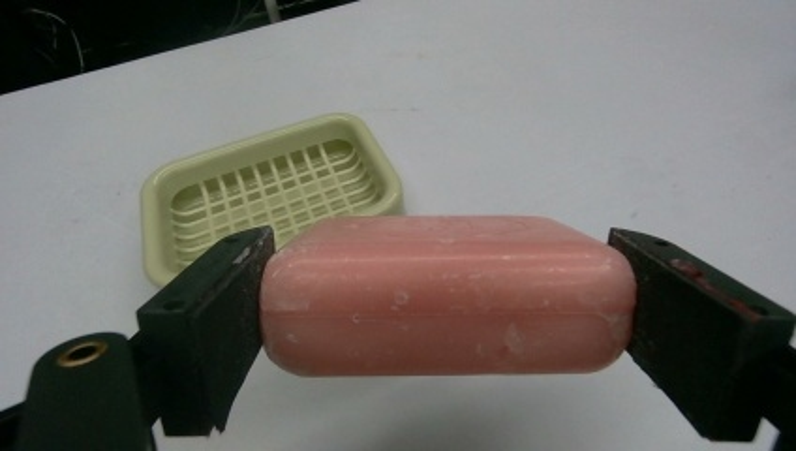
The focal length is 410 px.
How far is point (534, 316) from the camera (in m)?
0.07
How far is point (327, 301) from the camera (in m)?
0.07
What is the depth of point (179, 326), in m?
0.06
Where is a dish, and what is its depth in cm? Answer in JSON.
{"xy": [273, 192], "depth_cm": 22.6}
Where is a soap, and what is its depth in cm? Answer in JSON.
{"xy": [447, 292], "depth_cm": 7.4}
